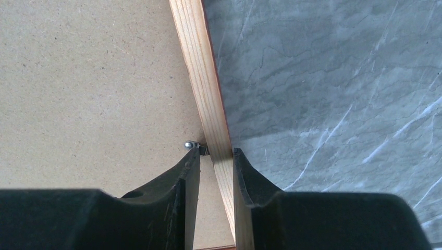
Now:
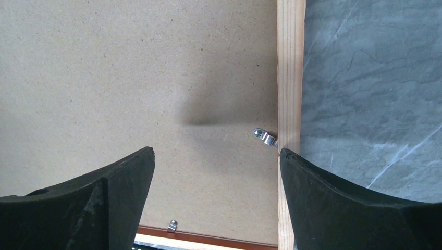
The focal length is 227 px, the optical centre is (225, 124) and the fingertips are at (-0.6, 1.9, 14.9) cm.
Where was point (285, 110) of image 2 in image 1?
[209, 118]
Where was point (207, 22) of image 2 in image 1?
[100, 37]
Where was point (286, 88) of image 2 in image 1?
[203, 96]
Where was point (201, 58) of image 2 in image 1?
[105, 77]
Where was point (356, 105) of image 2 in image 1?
[276, 100]
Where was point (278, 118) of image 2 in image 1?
[203, 127]
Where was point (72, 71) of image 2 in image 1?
out of view
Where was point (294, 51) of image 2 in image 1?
[202, 57]
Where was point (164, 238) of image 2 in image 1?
out of view
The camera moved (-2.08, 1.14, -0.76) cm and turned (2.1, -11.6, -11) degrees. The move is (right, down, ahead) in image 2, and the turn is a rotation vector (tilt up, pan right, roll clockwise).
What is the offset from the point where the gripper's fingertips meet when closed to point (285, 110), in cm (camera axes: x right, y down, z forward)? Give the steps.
Match in image 1: (209, 118)
Lens distortion: small
Corrected for the turn = (209, 118) rotated by (-2.1, 11.6, 11) degrees = (256, 128)
Disparity in x = 256 - 285 = -29 px
Pixels from centre = 256 - 225 = 31 px
Depth = (focal length * move right - pixels from centre * move ahead) / disparity = (227 * (-2.08) - 31 * (-0.76)) / (-29) = (-472.16 - (-23.56)) / (-29) = -448.6 / (-29) = 15.5 cm
Right of the camera = (x - centre x) * depth / focal length = (285 - 225) * 15.5 / 227 = 4.1 cm
Down from the camera = (y - centre y) * depth / focal length = (110 - 124) * 15.5 / 227 = -1.0 cm
From the fingertips = (right, down, depth) - fingertips = (4.1, -1.0, 15.5) - (-0.6, 1.9, 14.9) = (4.7, -2.9, 0.6) cm
If I closed now, would that point be between the fingertips? no
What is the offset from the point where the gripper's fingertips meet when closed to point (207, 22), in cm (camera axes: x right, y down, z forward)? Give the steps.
Match in image 1: (100, 37)
Lens distortion: small
Corrected for the turn = (100, 37) rotated by (-2.1, 11.6, 11) degrees = (171, 37)
Disparity in x = 171 - 207 = -36 px
Pixels from centre = 171 - 225 = -54 px
Depth = (focal length * move right - pixels from centre * move ahead) / disparity = (227 * (-2.08) - (-54) * (-0.76)) / (-36) = (-472.16 - 41.04) / (-36) = -513.2 / (-36) = 14.3 cm
Right of the camera = (x - centre x) * depth / focal length = (207 - 225) * 14.3 / 227 = -1.1 cm
Down from the camera = (y - centre y) * depth / focal length = (22 - 124) * 14.3 / 227 = -6.4 cm
From the fingertips = (right, down, depth) - fingertips = (-1.1, -6.4, 14.3) - (-0.6, 1.9, 14.9) = (-0.5, -8.3, -0.6) cm
If I closed now, would that point be between the fingertips? no
